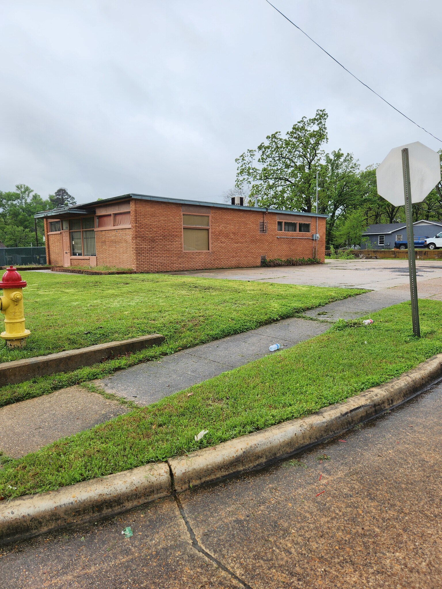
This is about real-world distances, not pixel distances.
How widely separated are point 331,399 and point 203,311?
3859 mm

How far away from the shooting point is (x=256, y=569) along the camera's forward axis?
5.73 feet

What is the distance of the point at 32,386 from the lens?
12.8 feet

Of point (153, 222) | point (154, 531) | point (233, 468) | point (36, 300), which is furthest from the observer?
point (153, 222)

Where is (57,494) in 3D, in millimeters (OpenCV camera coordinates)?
(-965, 1178, 2168)

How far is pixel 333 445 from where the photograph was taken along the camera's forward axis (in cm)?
284

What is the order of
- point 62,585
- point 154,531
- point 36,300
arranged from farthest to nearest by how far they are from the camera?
point 36,300
point 154,531
point 62,585

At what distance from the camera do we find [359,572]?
5.60 feet

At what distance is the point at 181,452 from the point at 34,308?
558 centimetres

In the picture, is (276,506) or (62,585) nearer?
(62,585)

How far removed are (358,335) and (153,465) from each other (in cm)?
386

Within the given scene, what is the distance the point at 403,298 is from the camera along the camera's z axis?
8719mm

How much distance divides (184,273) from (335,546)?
15492 mm

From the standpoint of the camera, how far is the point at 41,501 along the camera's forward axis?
2.12 m

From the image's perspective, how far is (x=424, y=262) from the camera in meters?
28.8

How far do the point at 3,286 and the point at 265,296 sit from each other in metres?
5.61

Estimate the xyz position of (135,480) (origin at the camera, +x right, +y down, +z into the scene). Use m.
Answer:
(-0.52, 1.15, 2.27)

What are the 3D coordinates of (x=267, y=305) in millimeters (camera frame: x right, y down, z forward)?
(947, 227, 7551)

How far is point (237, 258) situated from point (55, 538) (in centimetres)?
1986

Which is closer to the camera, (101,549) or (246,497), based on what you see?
(101,549)

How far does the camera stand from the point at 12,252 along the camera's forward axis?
87.4 feet

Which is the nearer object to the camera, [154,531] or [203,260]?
[154,531]

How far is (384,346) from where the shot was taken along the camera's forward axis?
15.8ft
